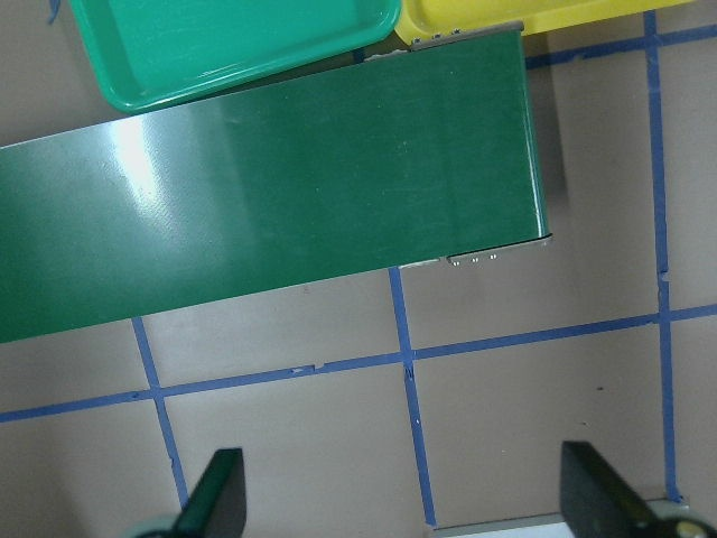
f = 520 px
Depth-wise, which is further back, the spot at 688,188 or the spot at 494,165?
spot at 688,188

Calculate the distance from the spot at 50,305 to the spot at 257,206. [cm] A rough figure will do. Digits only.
19

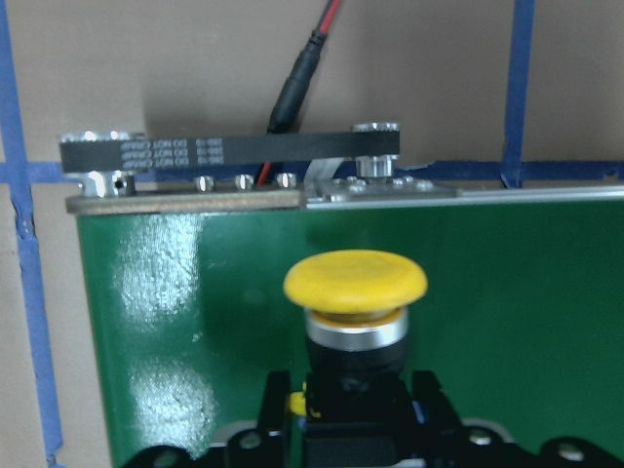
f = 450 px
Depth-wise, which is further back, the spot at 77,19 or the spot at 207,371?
spot at 77,19

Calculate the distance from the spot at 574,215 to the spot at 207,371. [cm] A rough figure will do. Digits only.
14

